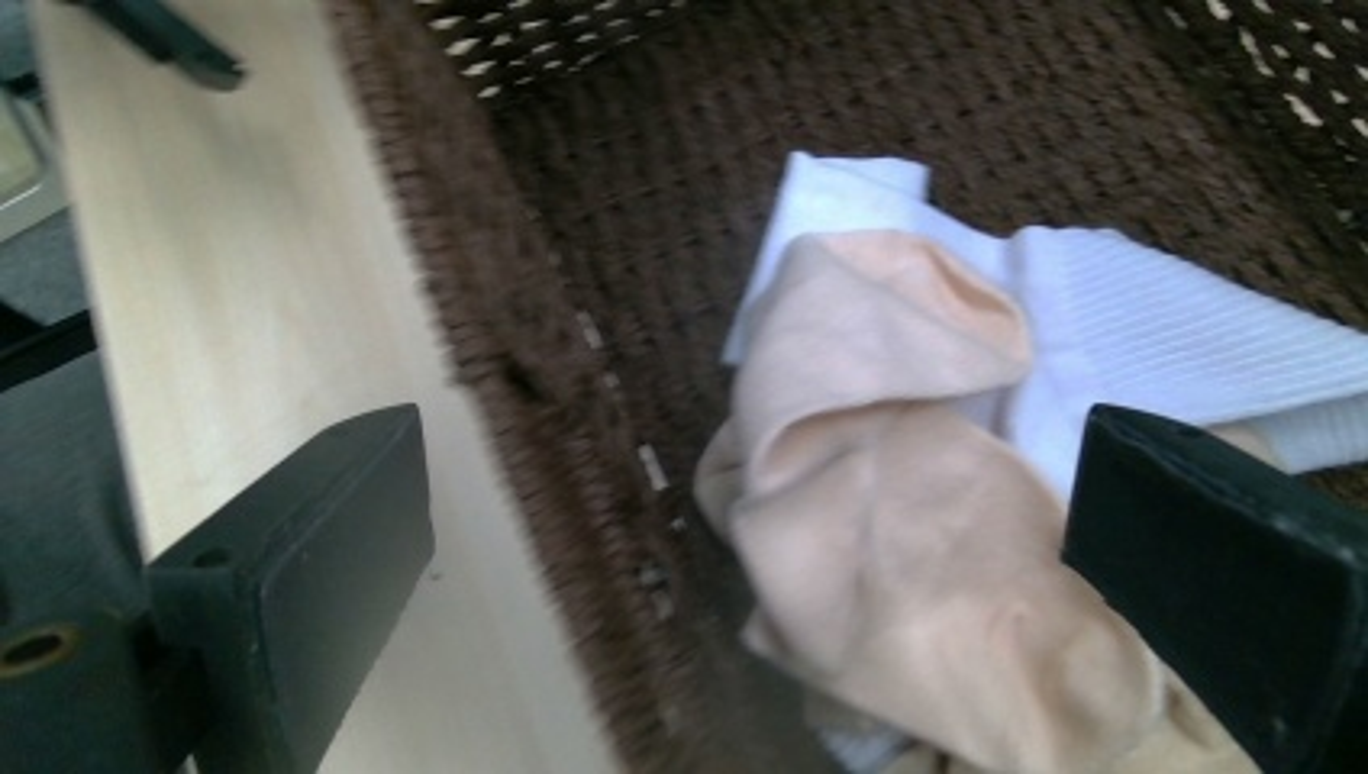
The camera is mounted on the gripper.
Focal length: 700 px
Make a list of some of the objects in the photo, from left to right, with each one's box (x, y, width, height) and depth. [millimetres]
1. brown woven basket: [329, 0, 1039, 771]; 257 mm
2. beige cloth: [697, 232, 494, 542]; 178 mm
3. white ribbed sock: [723, 155, 645, 342]; 204 mm

